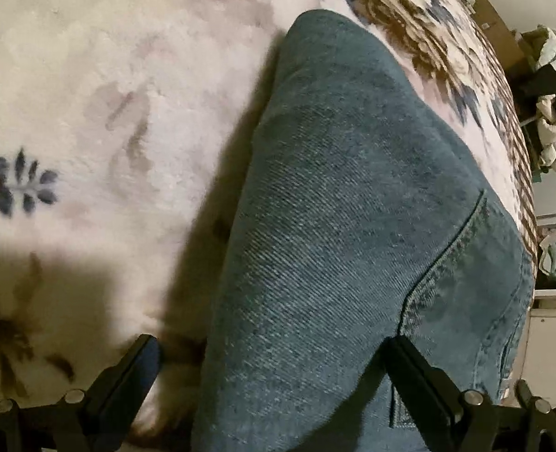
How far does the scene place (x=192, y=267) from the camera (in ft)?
0.382

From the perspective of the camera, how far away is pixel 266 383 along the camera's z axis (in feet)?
0.264

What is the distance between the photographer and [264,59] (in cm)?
12.4

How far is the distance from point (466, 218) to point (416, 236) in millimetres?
38

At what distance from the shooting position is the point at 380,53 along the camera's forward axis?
0.368 feet

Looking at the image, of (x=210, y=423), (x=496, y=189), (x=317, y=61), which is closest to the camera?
(x=210, y=423)

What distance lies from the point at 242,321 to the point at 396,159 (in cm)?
8.3

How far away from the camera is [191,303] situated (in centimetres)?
11.6

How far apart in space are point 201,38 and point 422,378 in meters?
0.167

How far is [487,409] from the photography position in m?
0.051

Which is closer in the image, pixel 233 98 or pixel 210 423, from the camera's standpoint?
pixel 210 423

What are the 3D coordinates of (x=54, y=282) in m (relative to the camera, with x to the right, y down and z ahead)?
(-0.095, 0.021, 0.092)

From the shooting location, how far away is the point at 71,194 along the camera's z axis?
95 millimetres

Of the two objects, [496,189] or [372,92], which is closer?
[372,92]

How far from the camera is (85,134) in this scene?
3.76 inches

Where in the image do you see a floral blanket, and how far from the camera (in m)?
(84, 124), 0.095 m

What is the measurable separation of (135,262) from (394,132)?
0.118 m

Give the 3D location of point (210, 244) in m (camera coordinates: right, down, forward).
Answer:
(-0.029, 0.008, 0.120)
